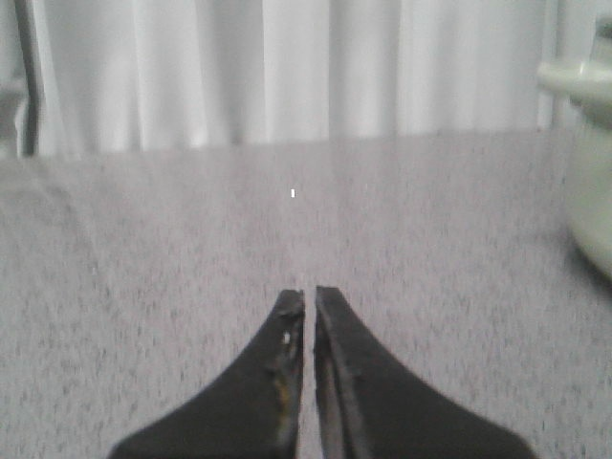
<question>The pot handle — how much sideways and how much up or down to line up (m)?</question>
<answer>Move 0.133 m to the right and 0.050 m up to align with the pot handle.</answer>
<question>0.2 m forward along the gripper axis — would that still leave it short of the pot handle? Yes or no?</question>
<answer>no</answer>
